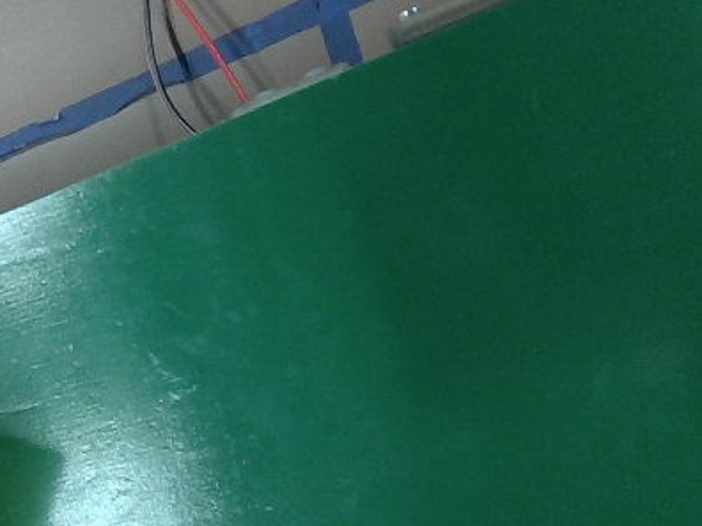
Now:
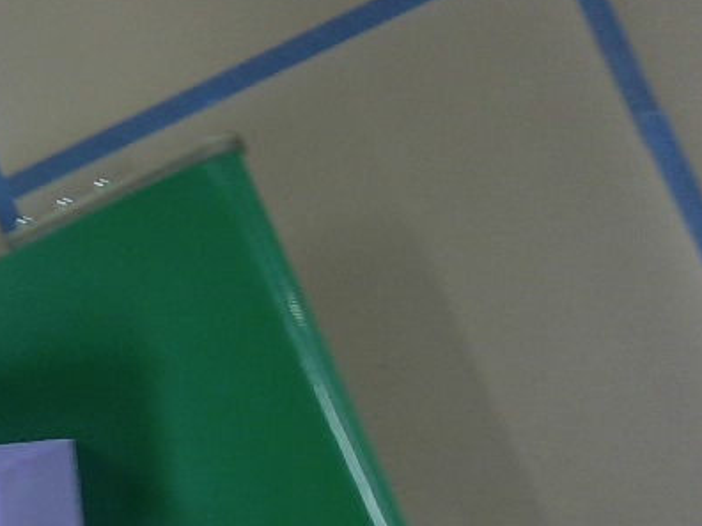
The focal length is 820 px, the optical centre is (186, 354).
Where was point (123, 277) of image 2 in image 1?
[556, 86]
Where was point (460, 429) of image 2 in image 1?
out of view
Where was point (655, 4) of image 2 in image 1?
out of view
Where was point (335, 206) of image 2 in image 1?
out of view
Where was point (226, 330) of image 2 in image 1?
out of view
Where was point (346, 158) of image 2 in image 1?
out of view
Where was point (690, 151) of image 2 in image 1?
out of view
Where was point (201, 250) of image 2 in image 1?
[681, 52]
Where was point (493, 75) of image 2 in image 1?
out of view
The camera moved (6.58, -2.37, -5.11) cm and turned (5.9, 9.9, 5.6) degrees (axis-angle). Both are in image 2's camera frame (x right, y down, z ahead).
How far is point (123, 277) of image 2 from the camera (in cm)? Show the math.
Same point in image 1: (556, 86)
Lens distortion: small
Corrected for the turn = (556, 86) rotated by (-5.9, -9.9, -5.6) degrees = (368, 164)
Shift in x = 368 - 123 = 245 px
Pixels from centre = 368 - 186 = 182 px
Depth = (focal length * move right - pixels from centre * move ahead) / shift = (820 * 6.58 - 182 * (-5.11)) / 245 = (5395.6 - (-930.02)) / 245 = 6325.62 / 245 = 25.8 cm
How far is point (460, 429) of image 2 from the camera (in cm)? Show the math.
Same point in image 1: out of view, so can't triangulate
Estimated depth ~ 31.0 cm
